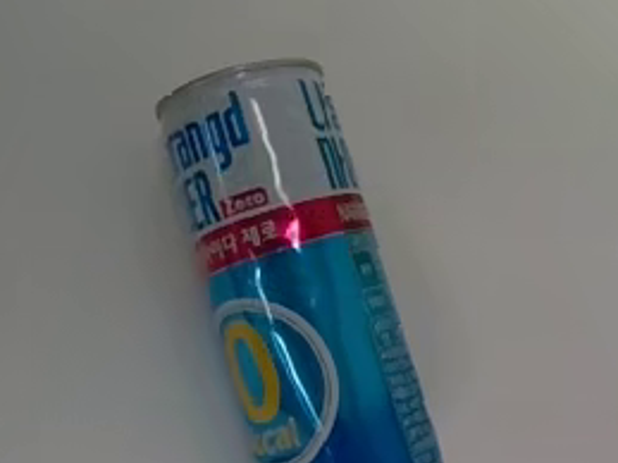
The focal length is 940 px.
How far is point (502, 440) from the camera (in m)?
0.334
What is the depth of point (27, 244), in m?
0.276
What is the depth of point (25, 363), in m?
0.270
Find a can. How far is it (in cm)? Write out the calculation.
Position in the image: (299, 294)
Edges: (213, 318), (382, 268)
Size in pixels = √((382 − 213)² + (318 − 268)²) = 176 px
Actual size ≈ 5.0 cm
Depth = focal length × actual size / size in pixels = 940 × 5.0 / 176 = 26.7 cm
